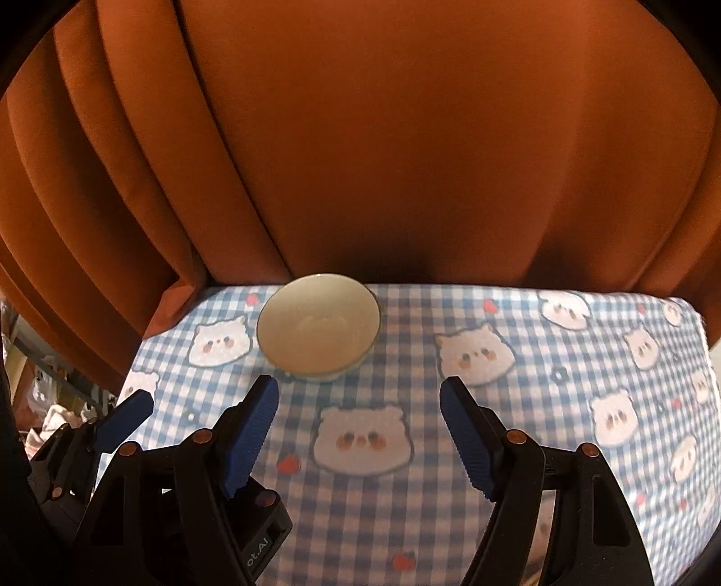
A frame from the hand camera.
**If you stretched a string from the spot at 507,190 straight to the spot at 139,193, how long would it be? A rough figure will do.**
40 centimeters

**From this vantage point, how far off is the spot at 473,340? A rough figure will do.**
32 centimeters

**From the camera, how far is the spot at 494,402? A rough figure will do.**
27 centimeters

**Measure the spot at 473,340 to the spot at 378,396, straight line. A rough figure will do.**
14 centimeters

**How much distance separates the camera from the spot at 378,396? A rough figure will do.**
29 centimeters

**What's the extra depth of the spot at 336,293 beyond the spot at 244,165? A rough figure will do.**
7 centimeters

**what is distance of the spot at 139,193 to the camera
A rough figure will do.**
21 centimeters

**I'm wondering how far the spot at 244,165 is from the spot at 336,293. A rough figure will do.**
17 centimeters

